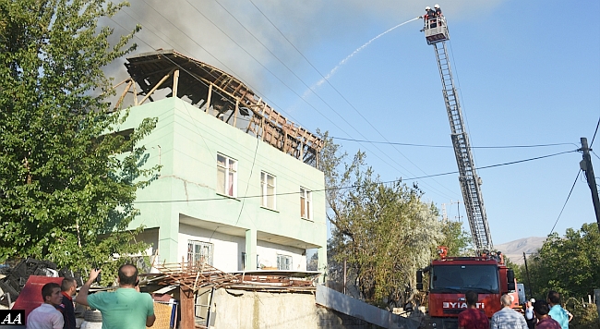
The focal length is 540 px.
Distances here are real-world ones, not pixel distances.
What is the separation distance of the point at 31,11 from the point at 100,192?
4.86 meters

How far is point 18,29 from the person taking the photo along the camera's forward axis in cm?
1323

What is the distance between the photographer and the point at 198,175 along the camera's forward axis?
17234 millimetres

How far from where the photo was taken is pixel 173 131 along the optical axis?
1636 cm

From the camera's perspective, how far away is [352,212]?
1043 inches

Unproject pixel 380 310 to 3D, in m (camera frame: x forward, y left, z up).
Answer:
(20.28, -3.05, -5.52)

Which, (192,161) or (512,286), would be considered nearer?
(512,286)

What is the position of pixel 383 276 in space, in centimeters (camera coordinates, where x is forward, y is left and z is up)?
(2402, -373, -501)

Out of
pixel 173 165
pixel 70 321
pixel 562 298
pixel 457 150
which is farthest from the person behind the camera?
pixel 562 298

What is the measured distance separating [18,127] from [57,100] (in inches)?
44.3

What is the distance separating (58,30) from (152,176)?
4.97m

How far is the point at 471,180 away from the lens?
102 feet

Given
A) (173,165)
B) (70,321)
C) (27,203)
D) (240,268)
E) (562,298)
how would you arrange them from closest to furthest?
(70,321)
(27,203)
(173,165)
(240,268)
(562,298)

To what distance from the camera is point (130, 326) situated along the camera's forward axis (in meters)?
4.45

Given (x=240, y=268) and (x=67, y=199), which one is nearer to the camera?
(x=67, y=199)

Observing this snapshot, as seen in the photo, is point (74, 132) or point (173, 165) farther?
point (173, 165)

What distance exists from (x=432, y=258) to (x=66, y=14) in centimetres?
2340

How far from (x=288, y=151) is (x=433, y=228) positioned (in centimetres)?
1092

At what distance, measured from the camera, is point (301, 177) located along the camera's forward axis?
2323 centimetres

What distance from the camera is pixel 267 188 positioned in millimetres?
21000

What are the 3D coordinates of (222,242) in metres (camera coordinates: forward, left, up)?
(19.44, 2.79, -2.82)

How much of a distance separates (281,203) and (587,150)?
10.9 m

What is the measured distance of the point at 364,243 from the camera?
2542cm
